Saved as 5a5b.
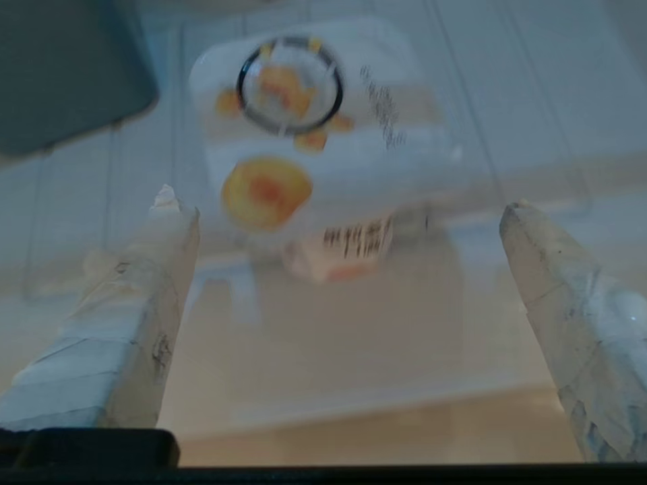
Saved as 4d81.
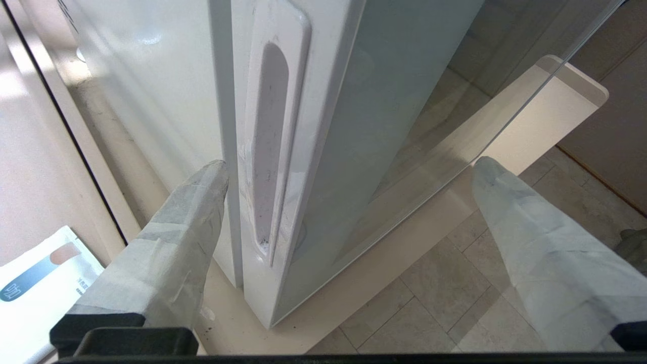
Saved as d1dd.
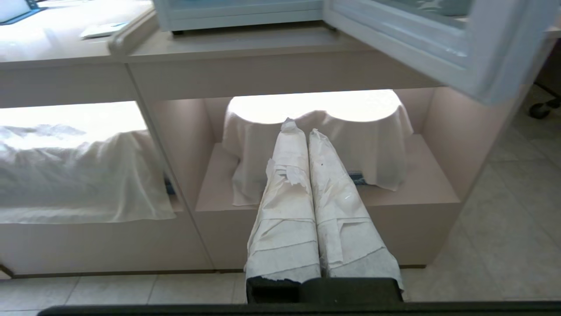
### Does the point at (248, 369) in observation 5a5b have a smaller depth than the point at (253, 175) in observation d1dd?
Yes.

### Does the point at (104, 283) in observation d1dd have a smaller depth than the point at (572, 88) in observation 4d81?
No.

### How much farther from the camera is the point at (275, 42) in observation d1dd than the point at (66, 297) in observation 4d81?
25.4 centimetres.

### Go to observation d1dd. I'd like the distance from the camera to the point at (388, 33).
About 41.0 centimetres.

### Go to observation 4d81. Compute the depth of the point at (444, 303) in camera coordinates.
About 135.0 centimetres.

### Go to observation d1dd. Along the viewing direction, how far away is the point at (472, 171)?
About 78.6 centimetres.

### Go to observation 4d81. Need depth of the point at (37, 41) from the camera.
About 47.8 centimetres.

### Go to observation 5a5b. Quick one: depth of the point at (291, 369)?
About 15.3 centimetres.

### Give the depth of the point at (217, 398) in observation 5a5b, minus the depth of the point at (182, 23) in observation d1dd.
-44.0 centimetres.

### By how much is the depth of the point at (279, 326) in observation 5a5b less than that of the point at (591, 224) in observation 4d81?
155.8 centimetres.

